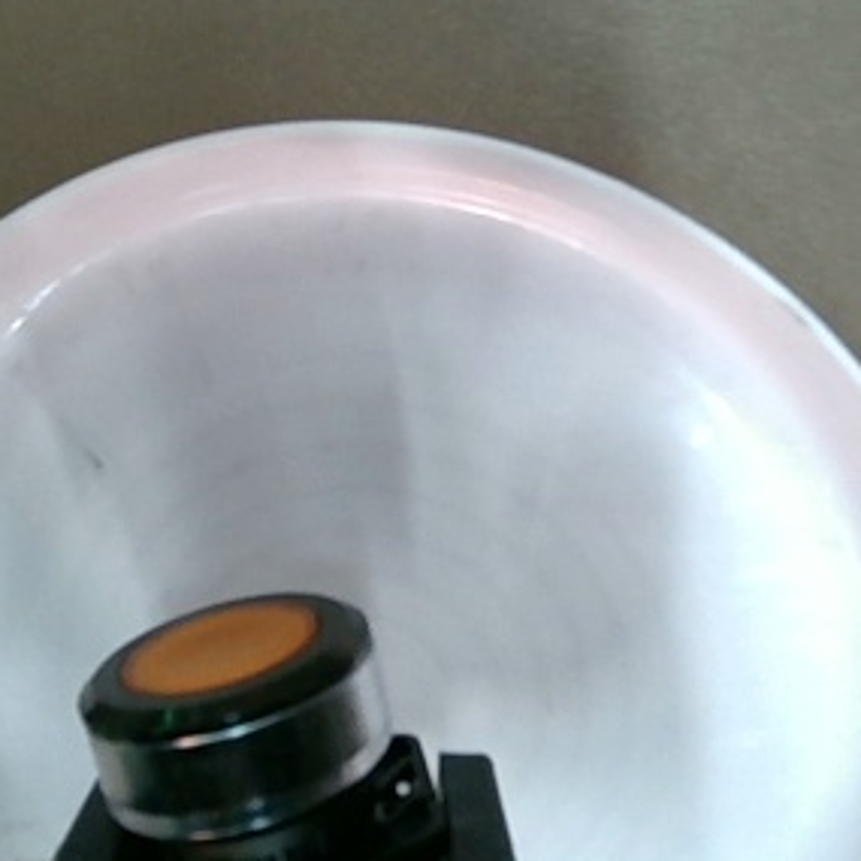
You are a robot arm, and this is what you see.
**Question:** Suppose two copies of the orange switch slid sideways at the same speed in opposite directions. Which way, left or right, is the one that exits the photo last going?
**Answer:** right

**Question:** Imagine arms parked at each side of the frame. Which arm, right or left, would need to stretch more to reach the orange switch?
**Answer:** right

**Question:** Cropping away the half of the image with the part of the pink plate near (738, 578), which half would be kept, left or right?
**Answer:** left

